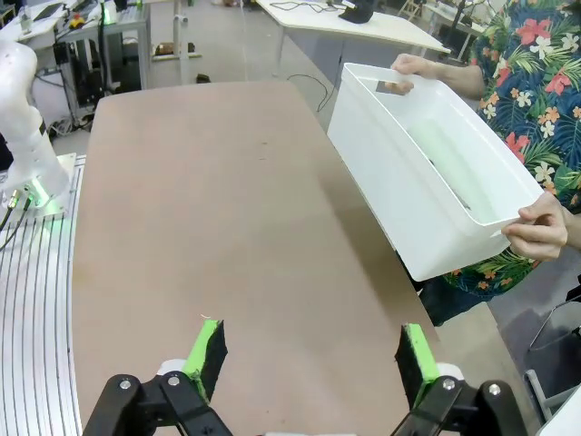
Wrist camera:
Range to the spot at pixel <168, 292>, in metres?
About 0.505 m.
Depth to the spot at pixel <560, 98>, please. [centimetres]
About 35.9 cm.
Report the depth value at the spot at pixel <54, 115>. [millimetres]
About 1905 mm.
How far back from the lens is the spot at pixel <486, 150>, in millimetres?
About 473 mm.
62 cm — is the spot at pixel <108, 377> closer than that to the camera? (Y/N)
Y.
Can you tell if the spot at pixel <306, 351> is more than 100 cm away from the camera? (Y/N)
N.
